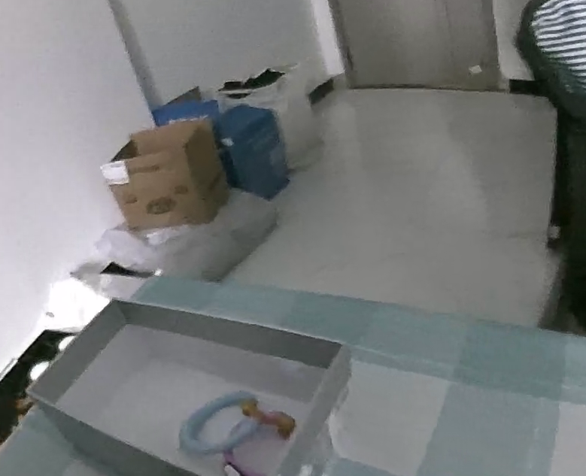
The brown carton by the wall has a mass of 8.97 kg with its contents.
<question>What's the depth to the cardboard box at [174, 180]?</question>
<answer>44.2 inches</answer>
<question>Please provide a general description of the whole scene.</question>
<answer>The view looks across a covered table towards a pale, shiny floor and a closed door at the far end of the room. Boxes and bags are gathered against the wall on the left. A person in dark clothing with a striped top is partly visible at the right edge.</answer>
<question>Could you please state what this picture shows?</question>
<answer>The picture shows an indoor room viewed over a table, with an open container holding a ring-shaped item in the foreground and various packages stacked by the wall behind.</answer>
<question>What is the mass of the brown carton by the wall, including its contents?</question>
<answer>The brown carton and its contents have a mass of 8.97 kg.</answer>
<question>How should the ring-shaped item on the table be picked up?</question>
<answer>It should be gripped gently by its band and lifted straight up, so that it clears the surrounding walls.</answer>
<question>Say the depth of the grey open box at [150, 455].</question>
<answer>7.5 inches</answer>
